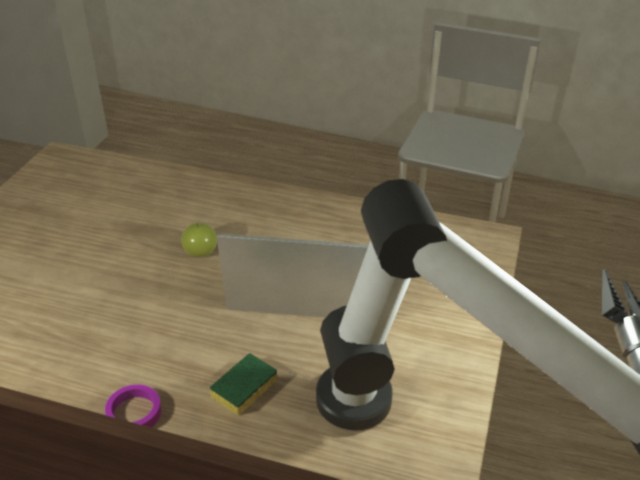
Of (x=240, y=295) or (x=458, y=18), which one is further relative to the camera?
(x=458, y=18)

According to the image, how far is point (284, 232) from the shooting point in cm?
183.5

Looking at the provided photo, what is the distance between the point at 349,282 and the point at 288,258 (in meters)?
0.133

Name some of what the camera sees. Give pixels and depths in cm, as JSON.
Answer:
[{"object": "laptop", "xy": [288, 274], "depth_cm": 152.7}]

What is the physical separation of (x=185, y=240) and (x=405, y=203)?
71.4 centimetres

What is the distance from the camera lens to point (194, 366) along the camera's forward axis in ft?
4.922

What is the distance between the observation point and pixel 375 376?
131.3cm

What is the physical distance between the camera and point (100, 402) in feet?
4.689

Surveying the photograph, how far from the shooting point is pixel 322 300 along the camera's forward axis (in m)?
1.570

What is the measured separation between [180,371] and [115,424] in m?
0.724

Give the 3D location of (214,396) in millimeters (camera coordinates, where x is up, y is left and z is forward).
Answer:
(-293, 197, 1427)

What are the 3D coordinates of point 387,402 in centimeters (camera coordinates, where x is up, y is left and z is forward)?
(-29.6, -12.3, 138.9)

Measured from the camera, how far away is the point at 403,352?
1.532 metres

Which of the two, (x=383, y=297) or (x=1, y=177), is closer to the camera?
(x=383, y=297)

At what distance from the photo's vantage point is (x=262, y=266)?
4.985ft

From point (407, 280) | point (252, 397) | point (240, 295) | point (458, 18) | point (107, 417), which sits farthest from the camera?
point (458, 18)

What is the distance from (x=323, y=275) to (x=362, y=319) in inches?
10.76

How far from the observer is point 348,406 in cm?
138.1
